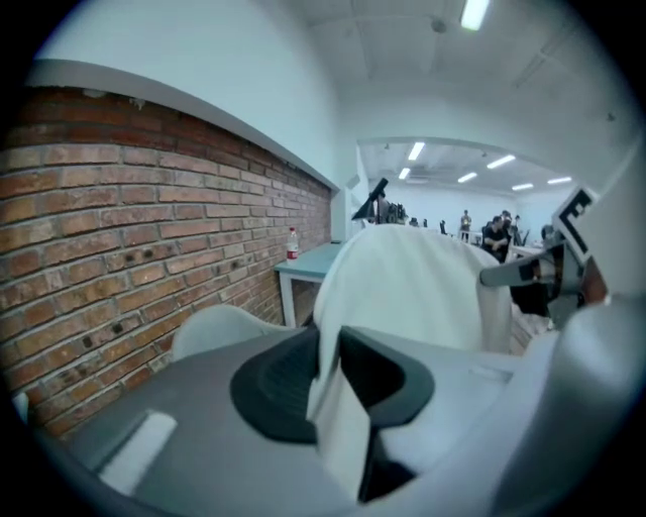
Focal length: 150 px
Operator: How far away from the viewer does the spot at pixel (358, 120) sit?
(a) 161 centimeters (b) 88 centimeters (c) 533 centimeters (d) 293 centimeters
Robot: (a)
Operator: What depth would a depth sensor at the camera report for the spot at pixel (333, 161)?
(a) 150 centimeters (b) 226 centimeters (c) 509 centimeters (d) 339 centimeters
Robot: (a)
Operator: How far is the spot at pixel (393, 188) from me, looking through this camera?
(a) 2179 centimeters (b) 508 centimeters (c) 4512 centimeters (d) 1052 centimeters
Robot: (b)
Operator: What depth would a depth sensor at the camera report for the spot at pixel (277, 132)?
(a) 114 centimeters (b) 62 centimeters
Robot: (b)
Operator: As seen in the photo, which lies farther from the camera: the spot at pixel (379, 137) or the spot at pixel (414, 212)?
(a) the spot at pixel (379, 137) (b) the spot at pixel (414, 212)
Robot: (b)
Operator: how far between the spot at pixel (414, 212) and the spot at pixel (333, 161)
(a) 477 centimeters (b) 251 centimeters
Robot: (a)
